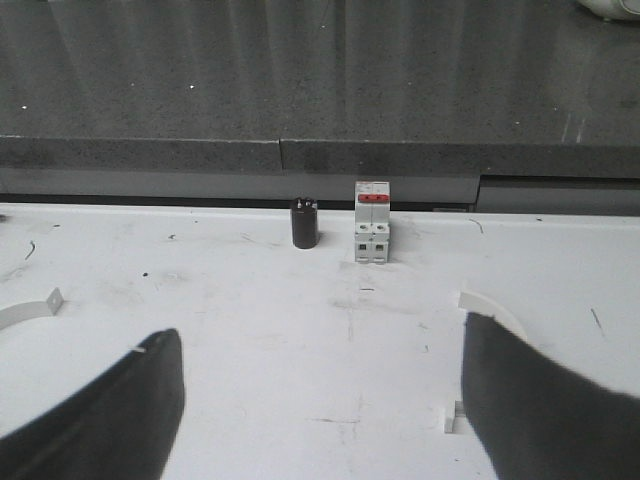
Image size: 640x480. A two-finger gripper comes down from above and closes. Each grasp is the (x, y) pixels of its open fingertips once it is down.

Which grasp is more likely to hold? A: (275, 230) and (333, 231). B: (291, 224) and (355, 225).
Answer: A

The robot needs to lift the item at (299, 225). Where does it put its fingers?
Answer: [[283, 226], [327, 226]]

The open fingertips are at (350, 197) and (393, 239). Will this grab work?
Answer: Yes

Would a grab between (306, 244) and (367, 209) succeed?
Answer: No

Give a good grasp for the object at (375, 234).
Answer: [[345, 217], [398, 218]]

